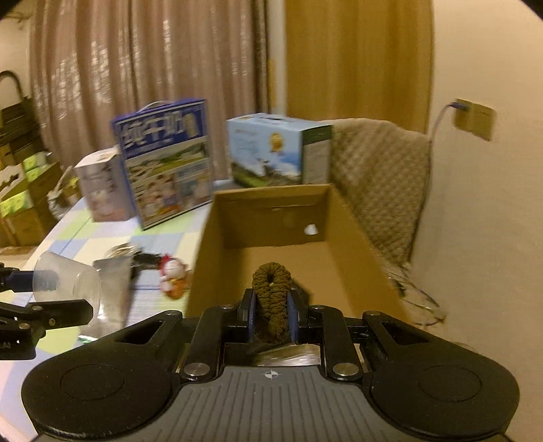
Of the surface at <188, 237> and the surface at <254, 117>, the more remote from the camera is the surface at <254, 117>.
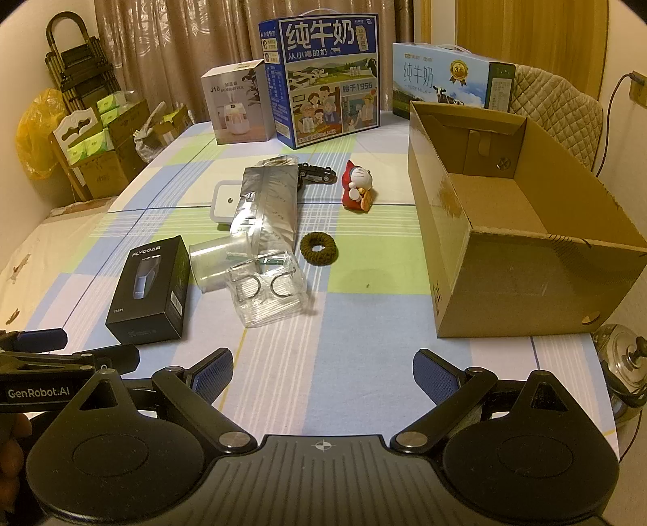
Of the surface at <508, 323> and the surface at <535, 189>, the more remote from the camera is the surface at <535, 189>.
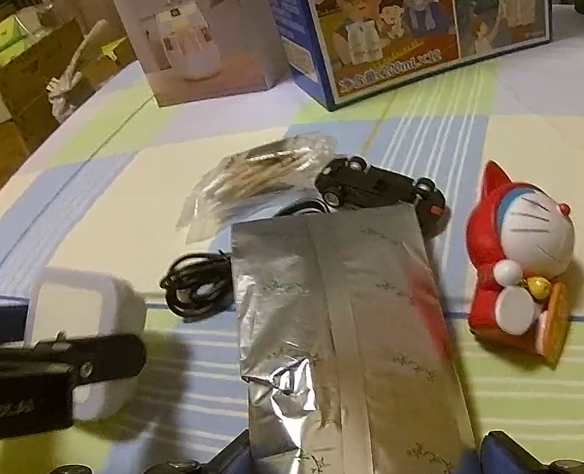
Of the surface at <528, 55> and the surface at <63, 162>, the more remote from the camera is the surface at <63, 162>.
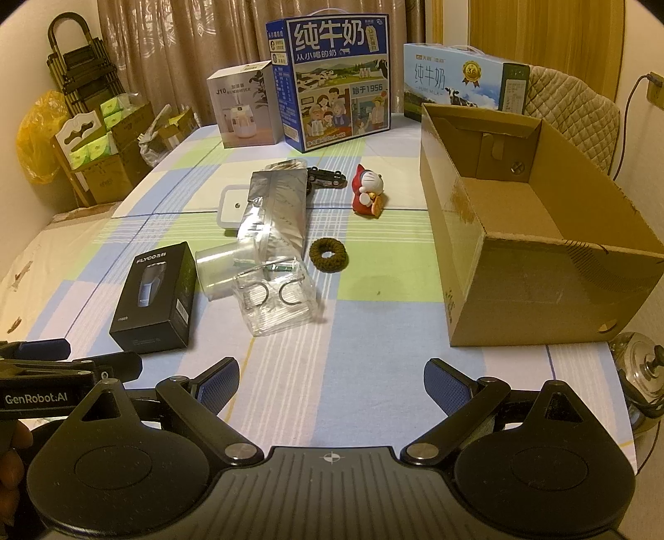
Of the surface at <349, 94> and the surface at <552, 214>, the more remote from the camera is the surface at <349, 94>.
